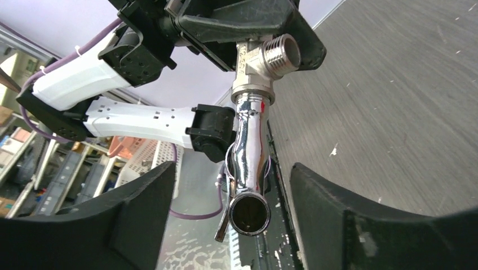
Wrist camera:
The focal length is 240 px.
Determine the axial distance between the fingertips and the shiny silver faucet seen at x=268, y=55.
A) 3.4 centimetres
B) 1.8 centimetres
A
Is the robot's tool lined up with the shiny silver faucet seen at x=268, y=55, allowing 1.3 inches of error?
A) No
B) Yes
A
